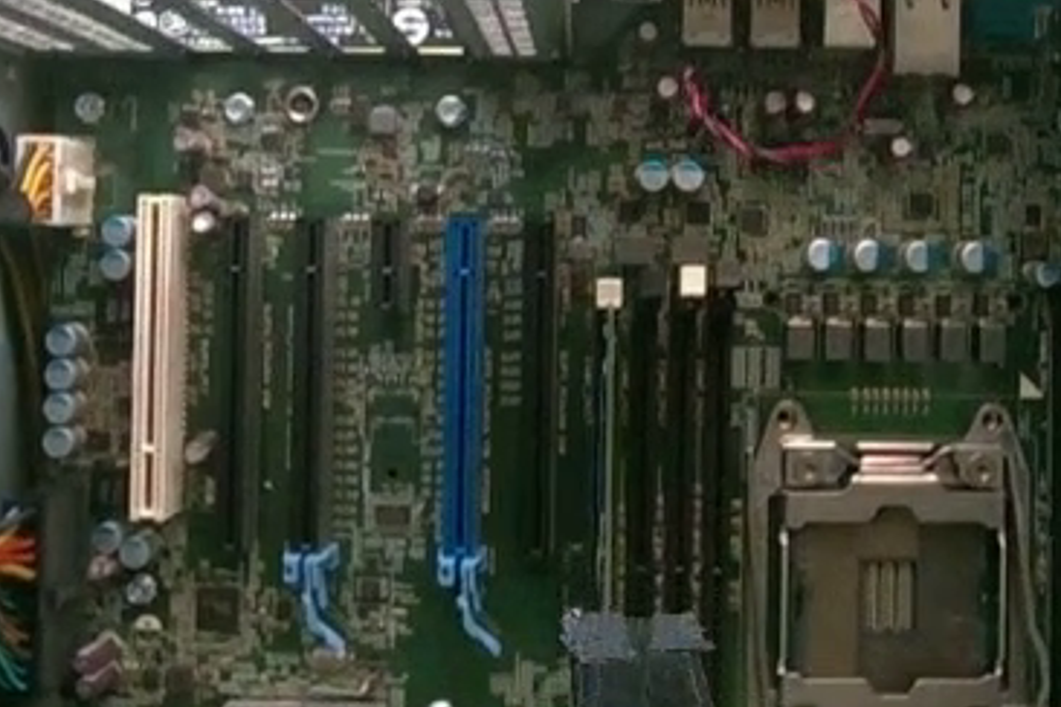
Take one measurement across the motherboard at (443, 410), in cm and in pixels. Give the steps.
Actual size ≈ 27.4 cm
Endpoints: (44, 443), (1049, 361)
Size in the image = √((1049 − 44)² + (443 − 361)²) = 1008 px
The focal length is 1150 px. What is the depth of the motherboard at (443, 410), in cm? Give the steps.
Distance from the camera = focal length × actual size ÷ size in the image = 1150 × 27.4 ÷ 1008 = 31.3 cm
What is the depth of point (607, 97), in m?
0.316
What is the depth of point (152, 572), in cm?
31.3
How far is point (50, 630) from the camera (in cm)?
29.2
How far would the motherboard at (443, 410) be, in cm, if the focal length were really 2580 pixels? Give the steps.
Distance from the camera = focal length × actual size ÷ size in the image = 2580 × 27.4 ÷ 1008 = 70.1 cm
